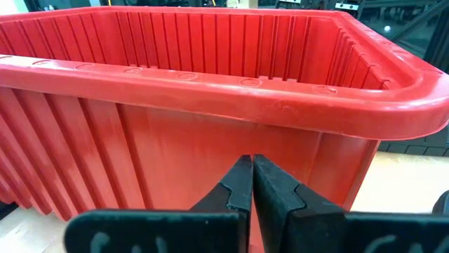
Question: I need to line up with the bin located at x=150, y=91. How far sideways?
(A) left: 4.9cm
(B) right: 4.9cm
Answer: A

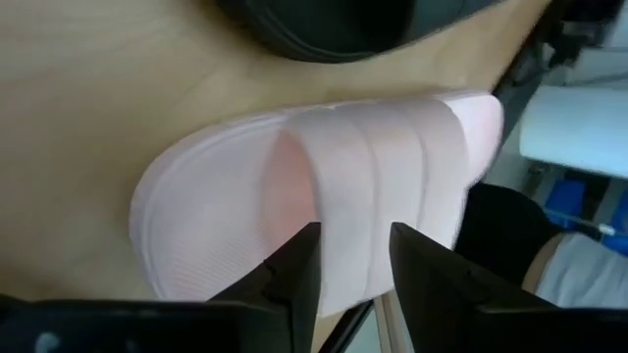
Question: I need to line up with the pink slide located at x=358, y=166. How far sideways?
Answer: Right: 0.6cm.

